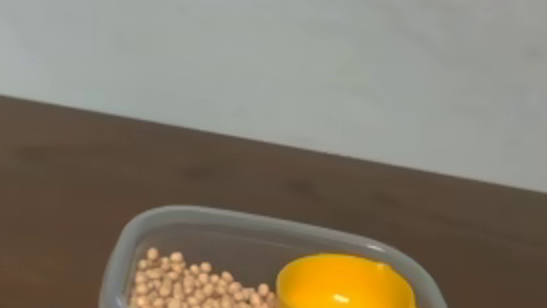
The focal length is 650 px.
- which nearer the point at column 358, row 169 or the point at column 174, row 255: The point at column 174, row 255
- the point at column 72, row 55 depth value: 584 mm
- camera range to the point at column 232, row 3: 578 mm
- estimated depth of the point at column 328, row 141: 637 mm
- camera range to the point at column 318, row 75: 610 mm
